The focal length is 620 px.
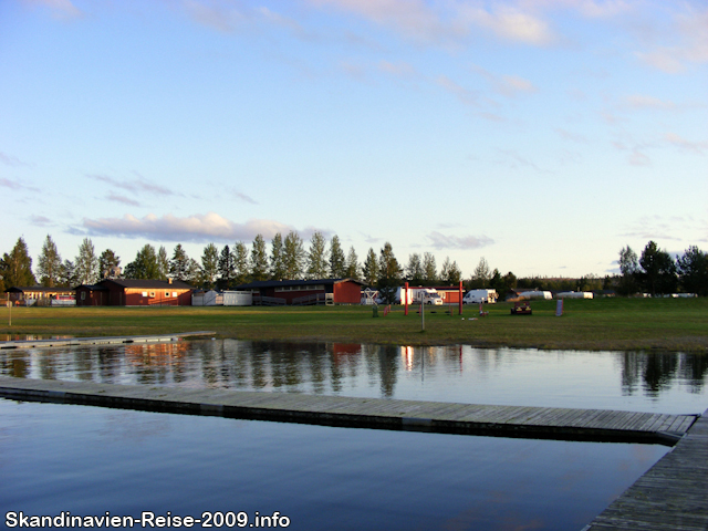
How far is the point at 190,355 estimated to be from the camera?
27.5m

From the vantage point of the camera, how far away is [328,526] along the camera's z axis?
26.2ft

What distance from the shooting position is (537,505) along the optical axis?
8.60 metres

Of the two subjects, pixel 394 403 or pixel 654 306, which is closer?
pixel 394 403

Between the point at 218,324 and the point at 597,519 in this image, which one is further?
the point at 218,324

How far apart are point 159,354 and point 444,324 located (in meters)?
22.5

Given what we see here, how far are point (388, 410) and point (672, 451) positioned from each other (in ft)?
19.0

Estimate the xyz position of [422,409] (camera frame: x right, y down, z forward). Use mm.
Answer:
(1520, 3225, 13828)

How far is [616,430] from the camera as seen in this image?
1183 cm

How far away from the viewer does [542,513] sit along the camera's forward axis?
8.29m

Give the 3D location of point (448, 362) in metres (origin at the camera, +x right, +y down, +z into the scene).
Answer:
(3.73, 3.81, 24.39)

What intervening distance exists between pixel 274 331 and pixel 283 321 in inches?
481

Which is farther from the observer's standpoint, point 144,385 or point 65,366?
point 65,366

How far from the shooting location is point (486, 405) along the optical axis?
14234 mm

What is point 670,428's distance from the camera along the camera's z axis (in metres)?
11.8

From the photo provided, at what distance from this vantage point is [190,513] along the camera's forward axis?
8438 mm

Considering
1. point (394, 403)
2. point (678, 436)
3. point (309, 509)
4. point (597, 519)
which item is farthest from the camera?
point (394, 403)

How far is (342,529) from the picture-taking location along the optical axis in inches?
310

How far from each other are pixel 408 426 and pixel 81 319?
5432 centimetres

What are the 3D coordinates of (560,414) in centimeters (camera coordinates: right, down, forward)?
(443, 319, 1328)

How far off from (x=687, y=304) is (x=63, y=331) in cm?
6321

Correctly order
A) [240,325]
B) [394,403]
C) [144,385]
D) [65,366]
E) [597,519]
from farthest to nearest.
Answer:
[240,325], [65,366], [144,385], [394,403], [597,519]

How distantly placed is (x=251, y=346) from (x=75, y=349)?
8.88 m
